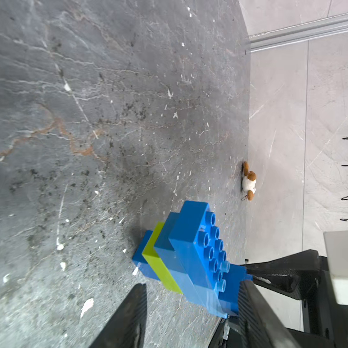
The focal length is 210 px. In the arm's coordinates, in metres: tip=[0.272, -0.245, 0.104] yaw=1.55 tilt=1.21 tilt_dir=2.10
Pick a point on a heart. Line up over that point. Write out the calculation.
Heart: pixel (186, 245)
Where the gripper would land: (62, 266)
Offset right in the image ≈ 0.035 m
Offset up in the image ≈ 0.011 m
Image right, in the arm's axes = (cos(yaw), sin(yaw)) = (cos(1.55), sin(1.55)) = (0.021, 1.000)
Image up, in the arm's axes = (-sin(yaw), cos(yaw)) = (-1.000, 0.021)
Move = offset right × image right + offset up × image up = 0.035 × (0.021, 1.000) + 0.011 × (-1.000, 0.021) = (-0.010, 0.035) m
New position = tip + move = (0.272, -0.245) + (-0.010, 0.035) = (0.262, -0.210) m
Length of the move = √((-0.010)² + 0.035²) = 0.036 m
Lined up already (within 0.02 m)? 0.036 ≥ 0.02, so no
